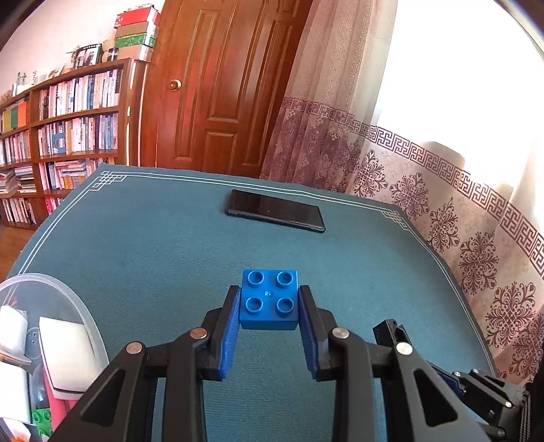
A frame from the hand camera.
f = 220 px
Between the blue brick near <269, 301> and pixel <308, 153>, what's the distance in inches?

27.6 inches.

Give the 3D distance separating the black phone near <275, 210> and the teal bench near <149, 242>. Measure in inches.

8.0 inches.

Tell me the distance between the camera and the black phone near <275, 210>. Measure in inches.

14.1 inches.

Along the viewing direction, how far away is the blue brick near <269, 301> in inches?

4.2 inches.

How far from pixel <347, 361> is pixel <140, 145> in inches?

55.2 inches.

